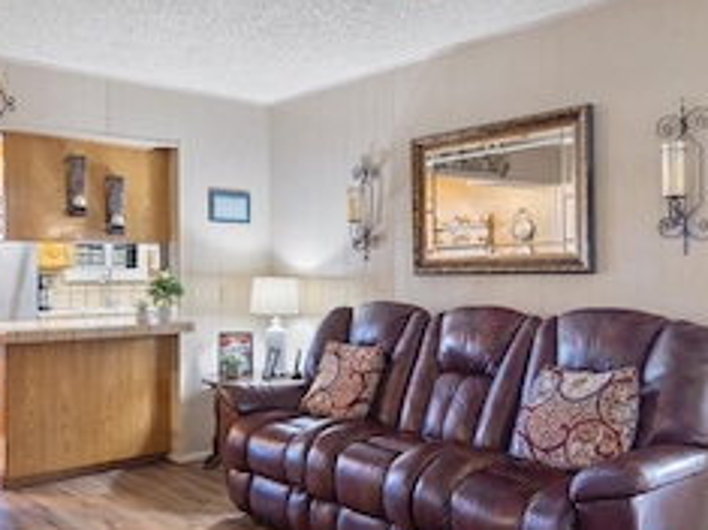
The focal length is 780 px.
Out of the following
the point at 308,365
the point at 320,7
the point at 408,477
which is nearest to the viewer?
the point at 408,477

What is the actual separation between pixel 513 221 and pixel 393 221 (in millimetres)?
937

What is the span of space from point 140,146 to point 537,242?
2.85m

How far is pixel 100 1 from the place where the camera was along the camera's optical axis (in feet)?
11.9

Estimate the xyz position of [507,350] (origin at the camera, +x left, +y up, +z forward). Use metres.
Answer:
(-0.73, -0.42, 3.86)

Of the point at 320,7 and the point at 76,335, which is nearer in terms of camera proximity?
the point at 320,7

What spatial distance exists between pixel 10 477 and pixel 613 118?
3958 millimetres

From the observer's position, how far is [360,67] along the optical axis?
497 centimetres

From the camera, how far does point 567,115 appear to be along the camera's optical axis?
13.0ft

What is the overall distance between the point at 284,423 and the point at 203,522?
71 centimetres

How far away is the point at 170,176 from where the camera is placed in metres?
5.52

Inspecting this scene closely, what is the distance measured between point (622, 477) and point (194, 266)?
142 inches

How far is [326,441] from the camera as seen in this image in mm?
3647

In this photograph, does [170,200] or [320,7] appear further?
[170,200]

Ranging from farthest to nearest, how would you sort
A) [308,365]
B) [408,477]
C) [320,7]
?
[308,365] > [320,7] > [408,477]

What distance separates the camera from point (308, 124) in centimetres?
557

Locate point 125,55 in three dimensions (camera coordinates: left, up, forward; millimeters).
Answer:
(1371, 1238, 4552)

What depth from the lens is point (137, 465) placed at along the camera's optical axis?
526 cm

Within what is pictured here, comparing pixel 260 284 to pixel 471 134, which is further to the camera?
pixel 260 284

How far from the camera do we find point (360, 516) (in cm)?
338

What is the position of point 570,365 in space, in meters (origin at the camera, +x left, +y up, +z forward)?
(-0.96, -0.45, 3.58)

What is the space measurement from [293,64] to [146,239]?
1.70 metres

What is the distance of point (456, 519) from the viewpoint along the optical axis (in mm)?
2969
